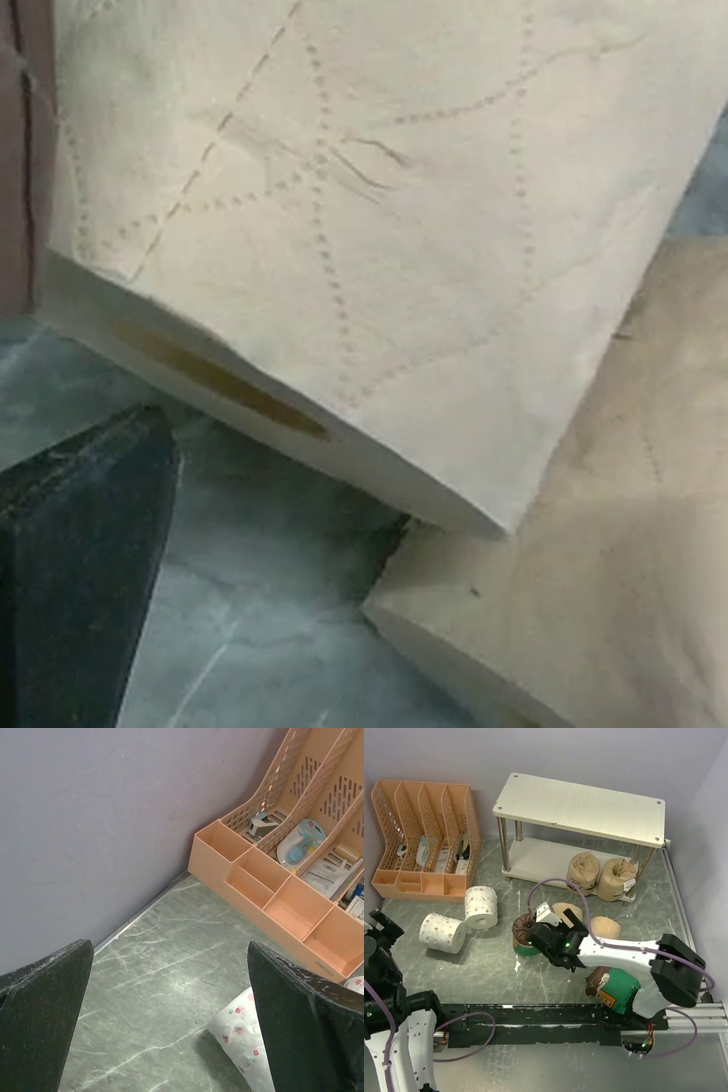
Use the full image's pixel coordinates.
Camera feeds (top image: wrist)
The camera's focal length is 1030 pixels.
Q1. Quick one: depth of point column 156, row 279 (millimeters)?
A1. Maybe 111 mm.

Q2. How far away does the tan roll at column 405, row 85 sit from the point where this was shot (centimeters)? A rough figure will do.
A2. I'd estimate 12 cm.

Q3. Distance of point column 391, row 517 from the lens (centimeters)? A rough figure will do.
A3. 25 cm from the camera.

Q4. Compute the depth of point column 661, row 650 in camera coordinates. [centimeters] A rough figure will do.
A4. 17 cm.

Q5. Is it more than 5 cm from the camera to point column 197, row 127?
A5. Yes

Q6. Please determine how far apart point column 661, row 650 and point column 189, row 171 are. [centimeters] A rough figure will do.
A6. Straight line: 11 cm.

